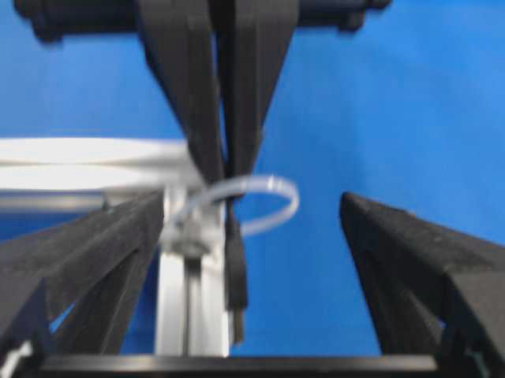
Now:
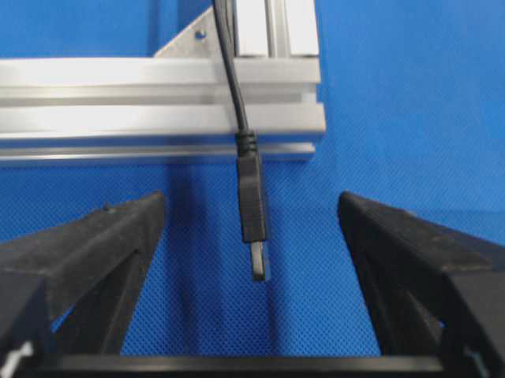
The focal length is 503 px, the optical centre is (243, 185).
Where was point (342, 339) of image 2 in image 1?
out of view
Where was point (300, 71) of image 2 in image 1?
out of view
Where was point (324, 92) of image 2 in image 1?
out of view
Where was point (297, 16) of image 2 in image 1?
out of view
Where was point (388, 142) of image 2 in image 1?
out of view
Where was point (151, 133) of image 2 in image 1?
out of view
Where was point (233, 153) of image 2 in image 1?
out of view
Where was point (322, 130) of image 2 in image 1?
out of view
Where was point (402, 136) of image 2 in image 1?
out of view
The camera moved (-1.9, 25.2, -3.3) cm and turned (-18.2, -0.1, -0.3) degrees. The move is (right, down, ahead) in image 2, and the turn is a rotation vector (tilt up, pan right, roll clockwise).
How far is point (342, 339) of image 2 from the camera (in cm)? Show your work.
Same point in image 1: out of view, so can't triangulate
Depth: about 18.2 cm
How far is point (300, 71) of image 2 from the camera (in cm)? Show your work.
Same point in image 1: out of view, so can't triangulate
Depth: about 18.3 cm
